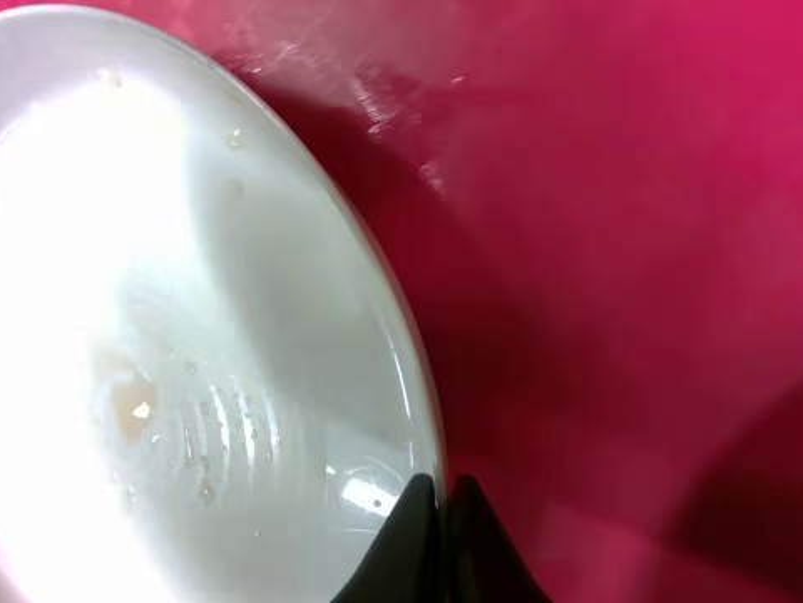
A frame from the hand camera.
Sideways distance, fingertips to the plate located at (174, 419) in metres? -> Left: 0.065m.
